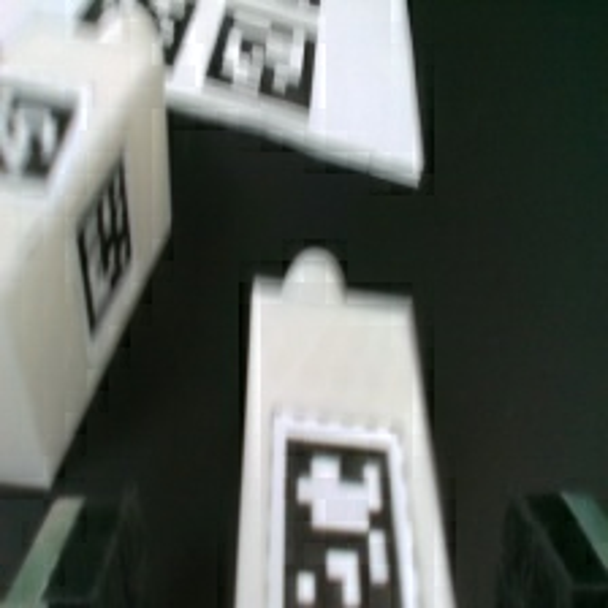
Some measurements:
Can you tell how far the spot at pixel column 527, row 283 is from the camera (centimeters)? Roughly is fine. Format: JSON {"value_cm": 17}
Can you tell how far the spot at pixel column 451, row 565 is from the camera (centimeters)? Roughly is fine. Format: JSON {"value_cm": 11}
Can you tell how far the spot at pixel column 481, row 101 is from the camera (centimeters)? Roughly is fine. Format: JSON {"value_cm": 23}
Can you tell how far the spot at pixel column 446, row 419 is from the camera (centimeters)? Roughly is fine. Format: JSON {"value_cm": 13}
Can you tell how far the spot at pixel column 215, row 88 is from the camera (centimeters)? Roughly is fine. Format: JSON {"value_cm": 20}
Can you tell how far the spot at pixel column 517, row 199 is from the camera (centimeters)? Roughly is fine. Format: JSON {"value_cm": 19}
